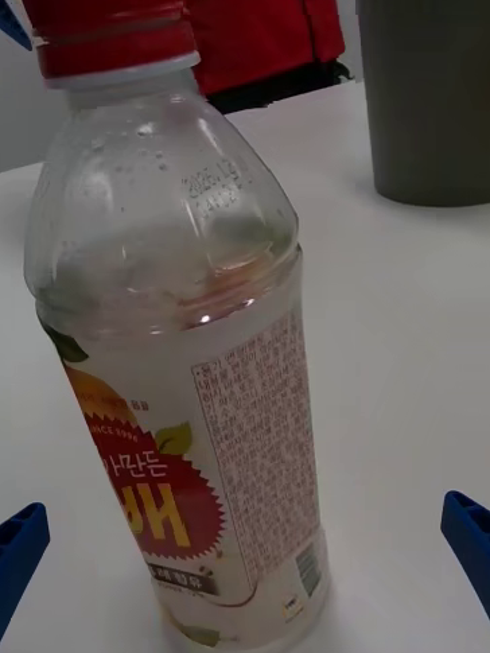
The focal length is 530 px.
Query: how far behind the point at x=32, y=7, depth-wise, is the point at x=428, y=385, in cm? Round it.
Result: 19cm farther.
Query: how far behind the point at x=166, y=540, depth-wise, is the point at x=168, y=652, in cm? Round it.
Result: 3cm farther.
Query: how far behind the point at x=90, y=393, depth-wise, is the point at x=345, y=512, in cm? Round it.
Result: 10cm farther.
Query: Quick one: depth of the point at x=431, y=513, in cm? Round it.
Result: Approximately 22cm.
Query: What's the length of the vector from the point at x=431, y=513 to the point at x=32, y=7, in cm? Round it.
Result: Approximately 22cm.
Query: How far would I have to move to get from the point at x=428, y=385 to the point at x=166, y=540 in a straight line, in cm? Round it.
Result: Approximately 19cm.
